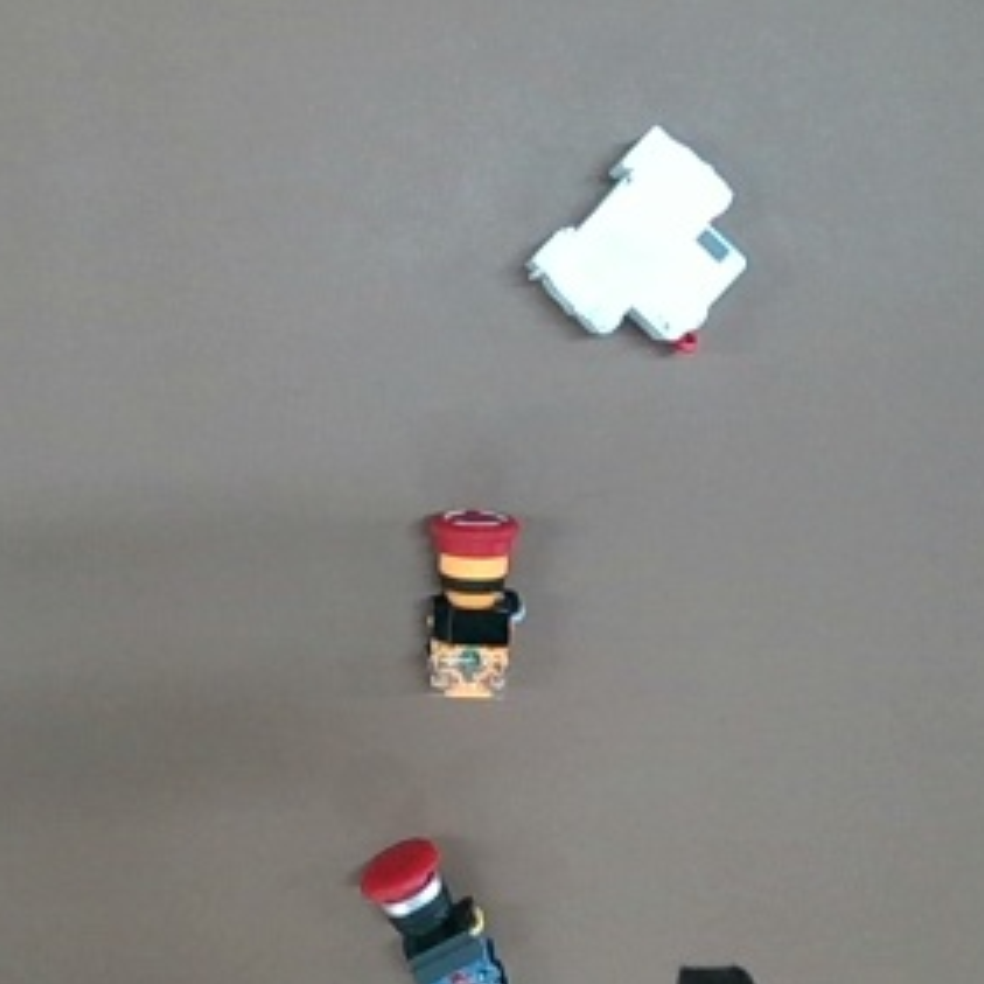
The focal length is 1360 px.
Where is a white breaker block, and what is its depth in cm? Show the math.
Location: (635, 243)
Edge pixels: (584, 326), (720, 180)
Size in pixels = sqrt((720 - 584)^2 + (326 - 180)^2) = 200 px
Actual size: about 7.8 cm
Distance = focal length * actual size / size in pixels = 1360 * 7.8 / 200 = 53.0 cm
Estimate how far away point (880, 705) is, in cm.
59.7
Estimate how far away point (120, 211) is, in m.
0.579
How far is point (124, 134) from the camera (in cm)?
57.5
